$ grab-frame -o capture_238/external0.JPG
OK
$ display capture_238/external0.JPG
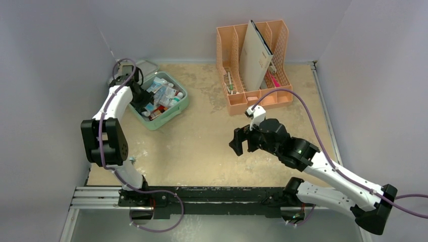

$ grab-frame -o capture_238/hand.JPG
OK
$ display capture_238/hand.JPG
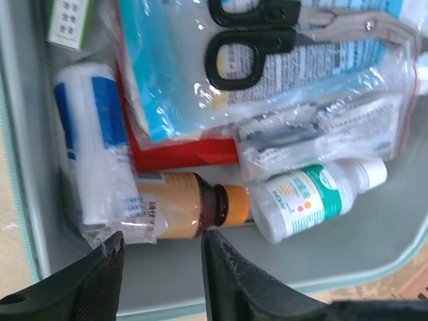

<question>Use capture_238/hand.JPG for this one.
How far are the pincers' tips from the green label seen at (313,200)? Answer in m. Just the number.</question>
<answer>0.122</answer>
